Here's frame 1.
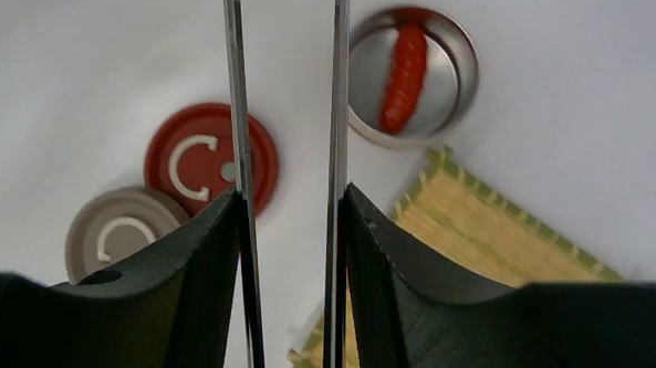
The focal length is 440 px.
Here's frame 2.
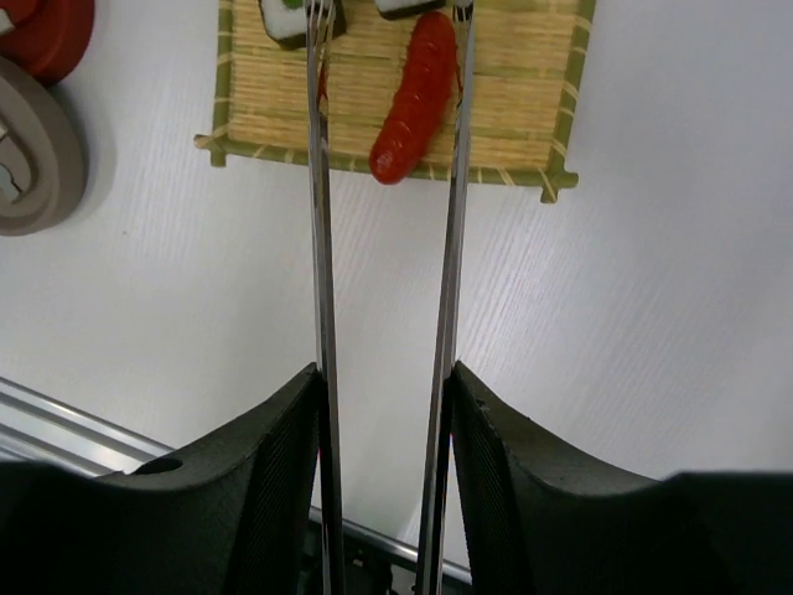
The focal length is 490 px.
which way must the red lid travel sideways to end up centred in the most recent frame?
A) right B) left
A
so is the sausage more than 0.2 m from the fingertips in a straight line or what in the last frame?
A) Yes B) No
B
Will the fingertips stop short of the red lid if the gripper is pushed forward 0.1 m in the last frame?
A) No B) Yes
B
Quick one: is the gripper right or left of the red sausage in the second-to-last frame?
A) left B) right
A
